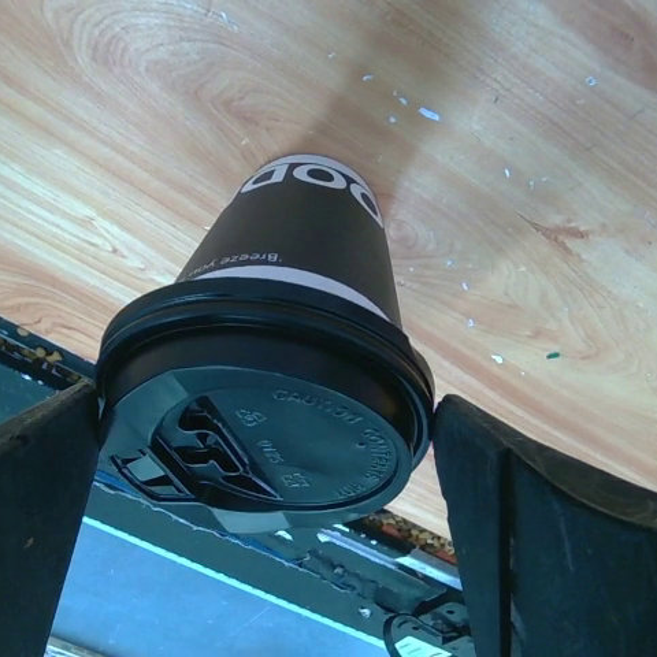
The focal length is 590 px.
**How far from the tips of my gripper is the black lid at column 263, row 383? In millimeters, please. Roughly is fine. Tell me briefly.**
It measures 21 millimetres.

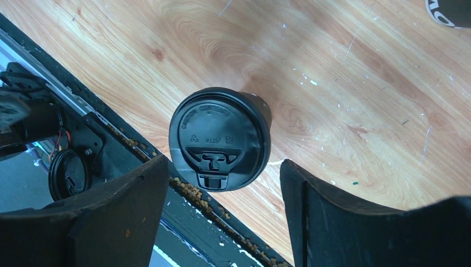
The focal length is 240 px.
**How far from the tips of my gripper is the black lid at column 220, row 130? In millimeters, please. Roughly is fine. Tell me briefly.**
It measures 41 millimetres.

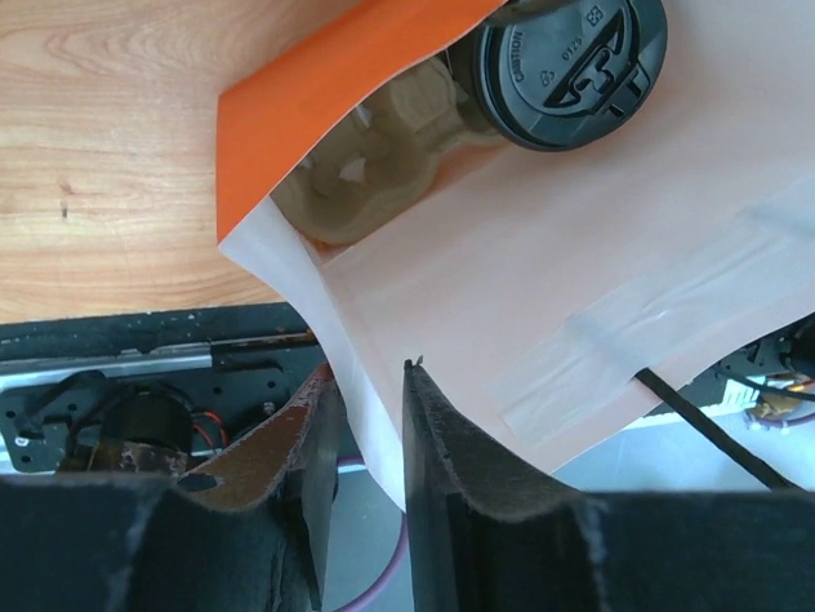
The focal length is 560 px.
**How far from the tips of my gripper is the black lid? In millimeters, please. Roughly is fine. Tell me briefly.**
It measures 181 millimetres.

